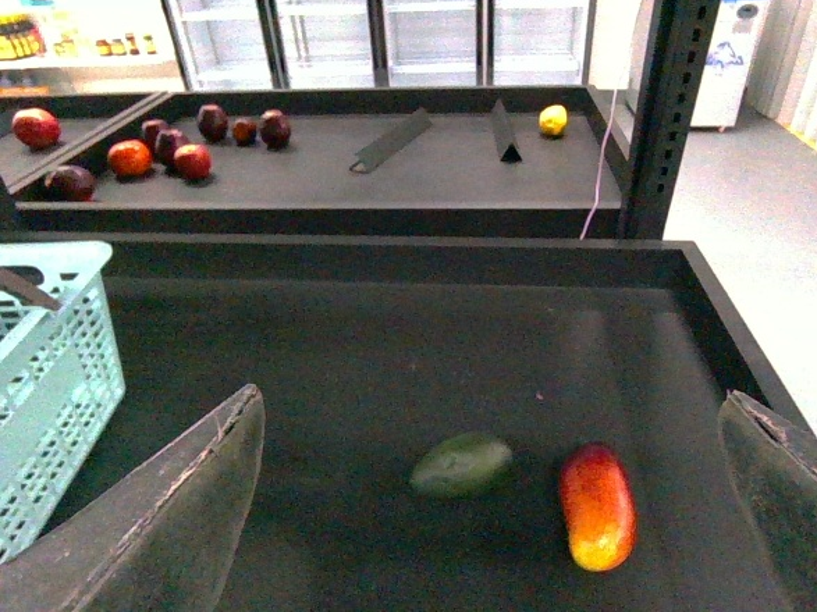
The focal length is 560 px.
Operator: In this camera frame, is the avocado above or below where the gripper is pointing, i.e. should it move up or down?
Robot: down
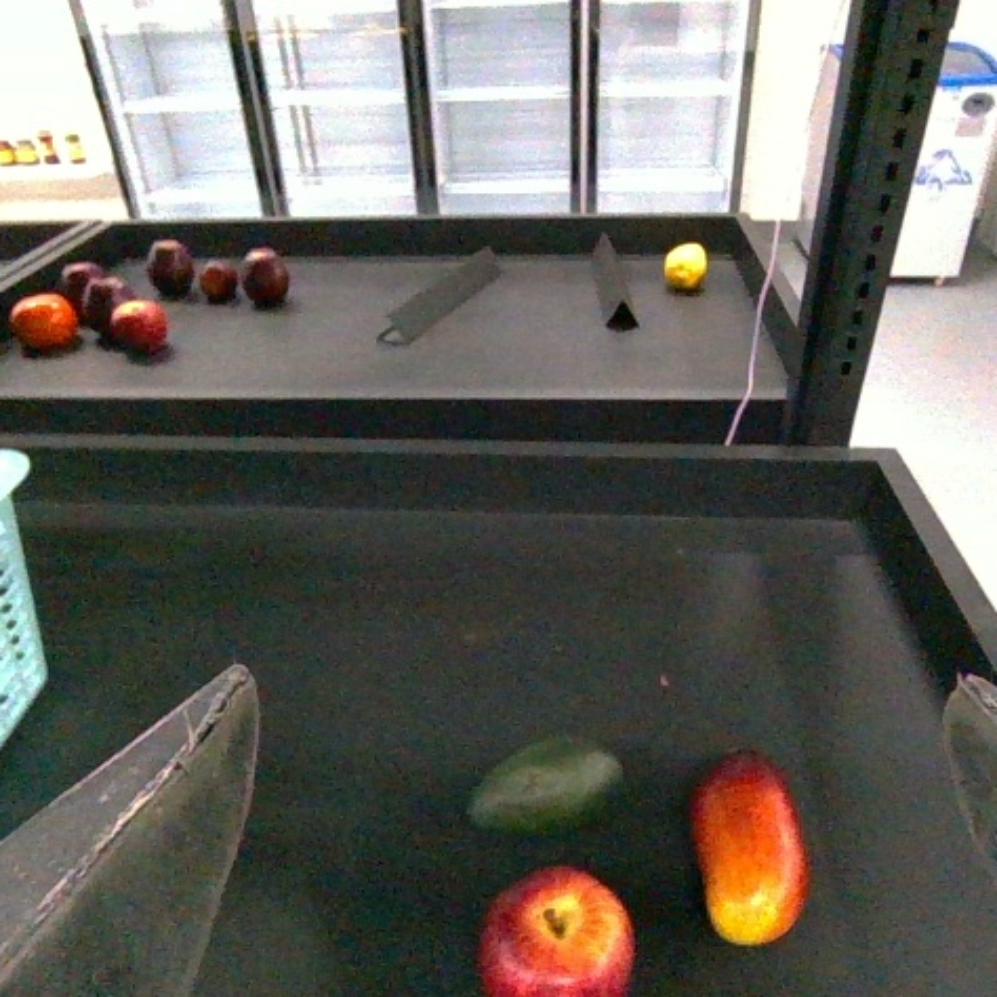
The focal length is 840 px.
Operator: In this camera frame, is the apple above or below where the gripper is pointing, i.e. should it move up or down?
Robot: down
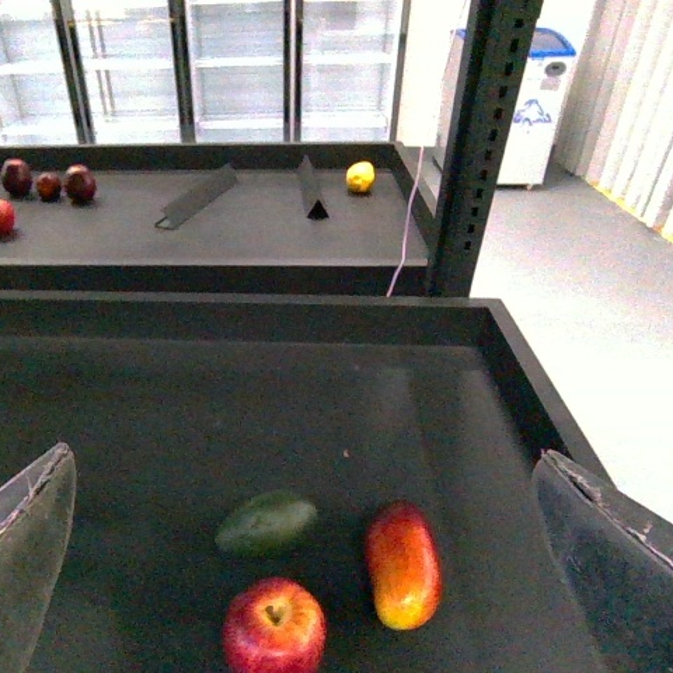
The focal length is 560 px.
Operator: In this camera frame, is the apple above or below where the gripper is pointing, i.e. should it move up or down?
Robot: down
